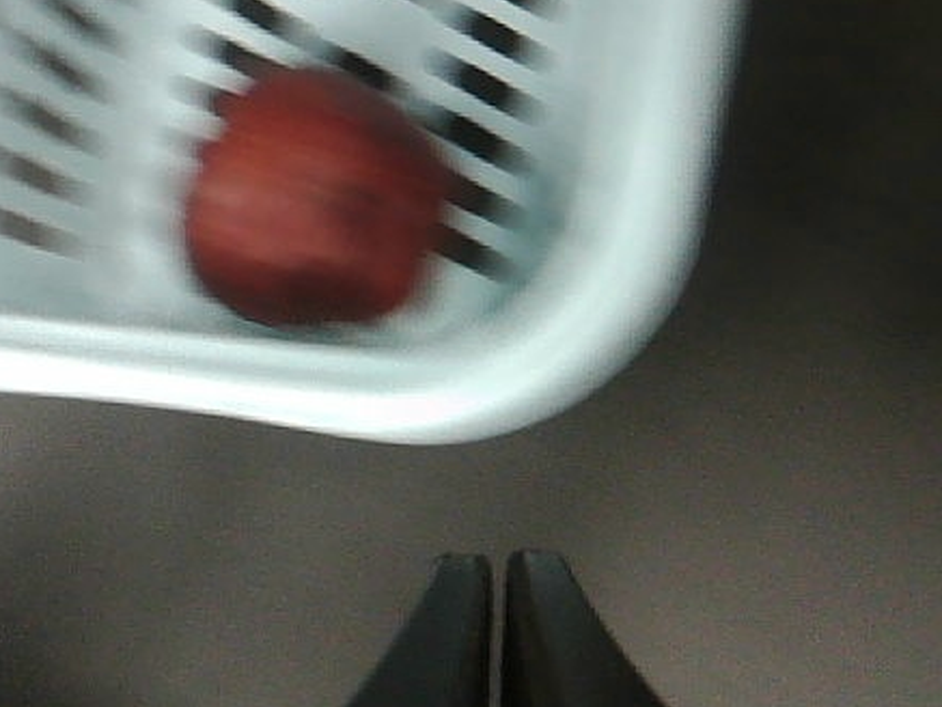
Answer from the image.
From the hand camera's perspective, the basket at (x=24, y=46) is offset from the gripper centerline by 0.05 m up.
Relative to the end effector, the basket at (x=24, y=46) falls on the left.
Projected onto the approach axis, the distance from the fingertips to the basket at (x=24, y=46) comes to 0.19 m.
